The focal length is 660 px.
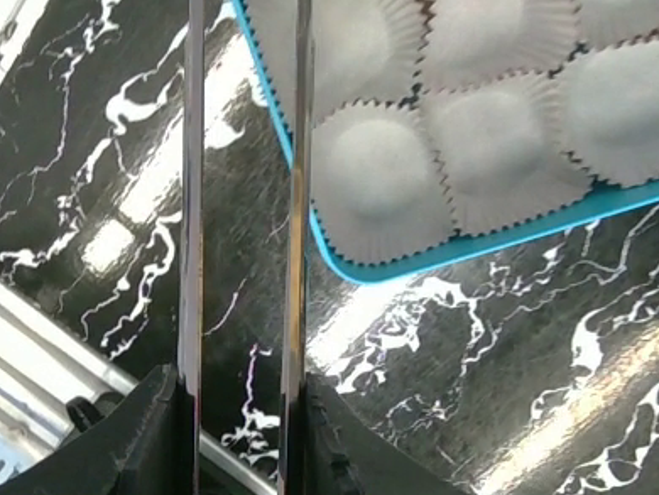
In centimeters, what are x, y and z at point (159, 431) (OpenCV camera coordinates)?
(-2.6, 2.8, 9.7)

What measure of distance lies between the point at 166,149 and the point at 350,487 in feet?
0.90

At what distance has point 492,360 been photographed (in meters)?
0.35

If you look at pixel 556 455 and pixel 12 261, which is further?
pixel 556 455

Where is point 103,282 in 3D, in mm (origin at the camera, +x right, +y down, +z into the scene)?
(-123, 19, 349)

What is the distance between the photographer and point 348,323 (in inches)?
13.84

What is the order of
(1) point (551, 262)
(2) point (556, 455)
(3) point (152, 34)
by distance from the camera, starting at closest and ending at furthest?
(3) point (152, 34) → (1) point (551, 262) → (2) point (556, 455)

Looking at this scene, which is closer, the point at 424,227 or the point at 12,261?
the point at 424,227

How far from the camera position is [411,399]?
1.192 ft

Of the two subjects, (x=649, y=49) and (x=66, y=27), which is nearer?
(x=649, y=49)

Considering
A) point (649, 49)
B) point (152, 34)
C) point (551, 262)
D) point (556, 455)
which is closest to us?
point (649, 49)

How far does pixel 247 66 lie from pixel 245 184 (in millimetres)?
57

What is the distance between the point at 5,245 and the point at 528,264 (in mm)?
275

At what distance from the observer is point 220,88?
31.9cm

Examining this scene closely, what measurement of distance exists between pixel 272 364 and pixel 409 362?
0.07 metres

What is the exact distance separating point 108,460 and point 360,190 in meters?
0.23

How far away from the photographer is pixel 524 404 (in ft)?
1.19

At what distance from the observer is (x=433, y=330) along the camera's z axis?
0.35 meters

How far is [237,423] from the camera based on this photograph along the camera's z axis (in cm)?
37.2

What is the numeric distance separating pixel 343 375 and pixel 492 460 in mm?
97

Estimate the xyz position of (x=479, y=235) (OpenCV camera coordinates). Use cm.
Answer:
(6.5, -0.5, 30.3)

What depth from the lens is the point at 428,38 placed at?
0.28 meters

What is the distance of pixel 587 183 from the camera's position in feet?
0.98
